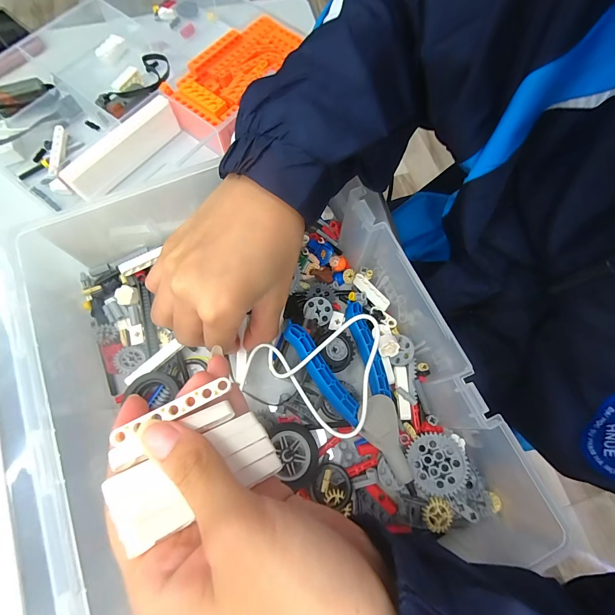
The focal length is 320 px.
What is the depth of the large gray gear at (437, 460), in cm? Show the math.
Edges: (440, 433), (440, 496)
True span ≈ 4.4 cm
Span in pixels = 496 - 433 = 63 px
Depth = focal length * true span / span in pixels = 320 * 4.4 / 63 = 22.3 cm
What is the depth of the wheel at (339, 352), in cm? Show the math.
Edges: (340, 334), (340, 372)
True span ≈ 3.0 cm
Span in pixels = 372 - 334 = 38 px
Depth = focal length * true span / span in pixels = 320 * 3.0 / 38 = 25.3 cm
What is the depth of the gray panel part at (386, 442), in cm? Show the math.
Edges: (378, 394), (402, 484)
True span ≈ 6.4 cm
Span in pixels = sqrt((402 - 378)^2 + (484 - 394)^2) = 93 px
Depth = focal length * true span / span in pixels = 320 * 6.4 / 93 = 22.0 cm
